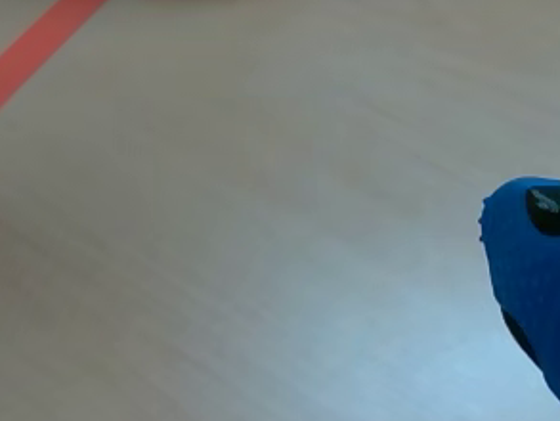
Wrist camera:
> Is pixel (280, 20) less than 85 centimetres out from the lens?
Yes
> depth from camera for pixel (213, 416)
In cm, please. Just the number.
29.3
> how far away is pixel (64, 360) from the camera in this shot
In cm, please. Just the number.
29.3
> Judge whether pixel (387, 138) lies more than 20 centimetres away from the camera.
Yes
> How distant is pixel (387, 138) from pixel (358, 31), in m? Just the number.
0.067
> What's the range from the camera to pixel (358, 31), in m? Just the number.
0.394
